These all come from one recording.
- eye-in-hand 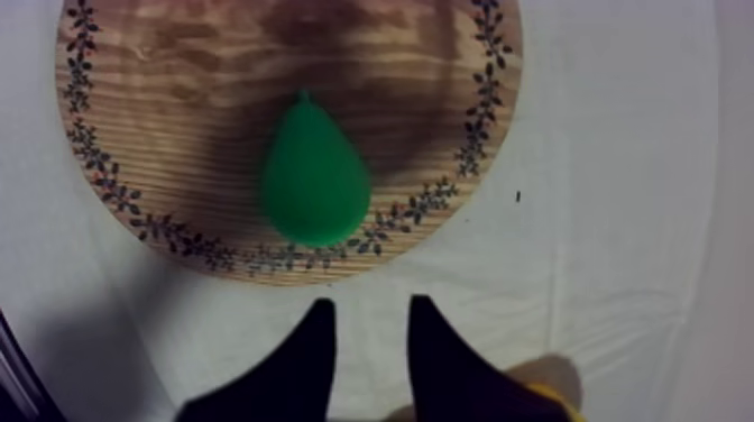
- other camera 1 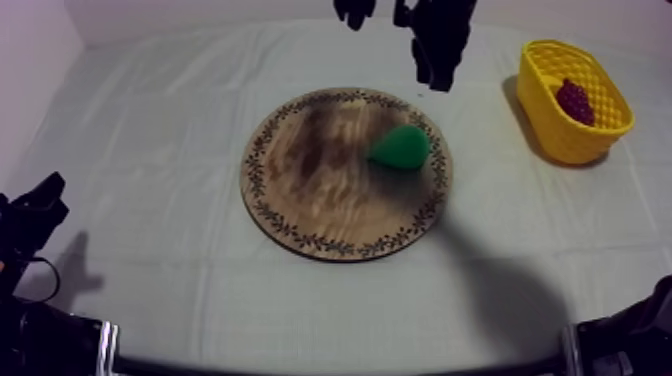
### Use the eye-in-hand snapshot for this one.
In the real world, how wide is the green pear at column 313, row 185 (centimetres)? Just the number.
6.6

